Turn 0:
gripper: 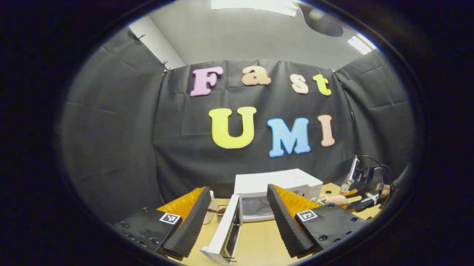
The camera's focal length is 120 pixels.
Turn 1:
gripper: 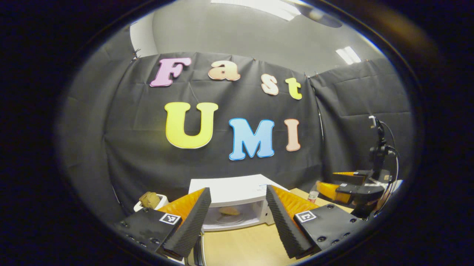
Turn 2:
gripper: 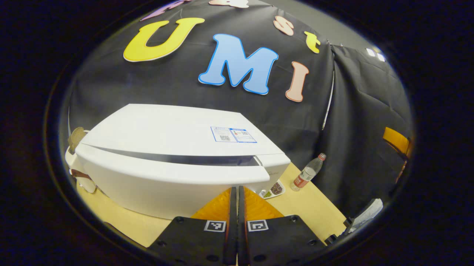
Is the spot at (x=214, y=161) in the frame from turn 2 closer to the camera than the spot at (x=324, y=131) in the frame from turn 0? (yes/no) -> yes
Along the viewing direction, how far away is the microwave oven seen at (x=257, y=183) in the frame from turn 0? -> 53.8cm
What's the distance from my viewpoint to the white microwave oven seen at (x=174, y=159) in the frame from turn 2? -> 15.2cm
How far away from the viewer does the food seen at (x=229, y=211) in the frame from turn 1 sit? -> 52.0cm
